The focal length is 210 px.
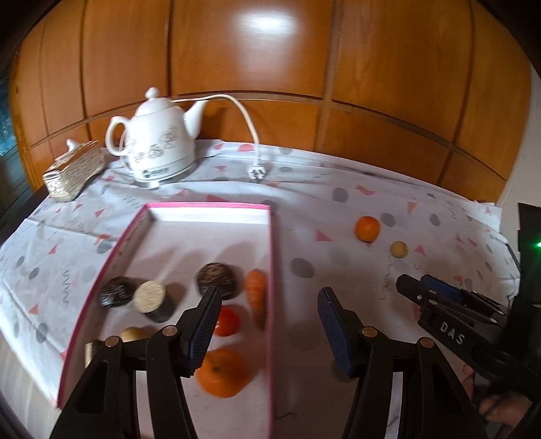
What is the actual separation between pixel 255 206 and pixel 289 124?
0.281 metres

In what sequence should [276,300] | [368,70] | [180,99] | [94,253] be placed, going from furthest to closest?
[180,99] > [368,70] > [94,253] > [276,300]

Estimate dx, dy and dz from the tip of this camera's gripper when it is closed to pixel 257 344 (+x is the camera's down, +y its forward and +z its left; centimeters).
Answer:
(6.3, 3.7, 0.9)

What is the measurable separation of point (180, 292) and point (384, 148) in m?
0.528

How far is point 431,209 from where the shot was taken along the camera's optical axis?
35.1 centimetres

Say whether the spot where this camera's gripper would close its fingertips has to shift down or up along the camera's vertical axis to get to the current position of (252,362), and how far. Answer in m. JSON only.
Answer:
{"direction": "down", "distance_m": 0.075}

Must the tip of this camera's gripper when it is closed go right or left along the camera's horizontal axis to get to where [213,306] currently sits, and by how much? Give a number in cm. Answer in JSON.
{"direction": "left", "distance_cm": 2.8}

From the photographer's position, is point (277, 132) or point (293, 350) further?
point (277, 132)

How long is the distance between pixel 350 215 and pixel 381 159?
0.252 meters

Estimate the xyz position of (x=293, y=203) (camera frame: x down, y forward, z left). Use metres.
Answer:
(-0.050, 0.327, -0.041)

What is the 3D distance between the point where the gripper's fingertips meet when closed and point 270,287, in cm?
5.4

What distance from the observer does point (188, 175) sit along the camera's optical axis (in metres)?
0.400

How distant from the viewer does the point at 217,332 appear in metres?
0.160

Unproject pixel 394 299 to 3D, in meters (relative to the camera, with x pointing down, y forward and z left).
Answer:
(0.079, 0.214, -0.156)

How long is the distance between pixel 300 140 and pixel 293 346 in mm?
442

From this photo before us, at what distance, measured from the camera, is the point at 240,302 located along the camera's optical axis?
0.652ft

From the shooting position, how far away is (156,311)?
15.8 centimetres

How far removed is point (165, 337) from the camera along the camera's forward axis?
6.9cm

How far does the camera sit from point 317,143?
0.462 meters

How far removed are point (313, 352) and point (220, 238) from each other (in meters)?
0.175

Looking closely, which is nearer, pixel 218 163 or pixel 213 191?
pixel 213 191

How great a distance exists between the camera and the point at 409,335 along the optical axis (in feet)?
0.575

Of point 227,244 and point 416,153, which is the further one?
point 416,153

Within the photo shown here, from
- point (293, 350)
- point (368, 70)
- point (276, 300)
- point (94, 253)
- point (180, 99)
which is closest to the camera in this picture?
point (293, 350)

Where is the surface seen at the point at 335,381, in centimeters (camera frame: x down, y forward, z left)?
(13.1, 14.3, -6.0)

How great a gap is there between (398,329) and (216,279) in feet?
0.674

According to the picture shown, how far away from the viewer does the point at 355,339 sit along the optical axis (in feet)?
0.233
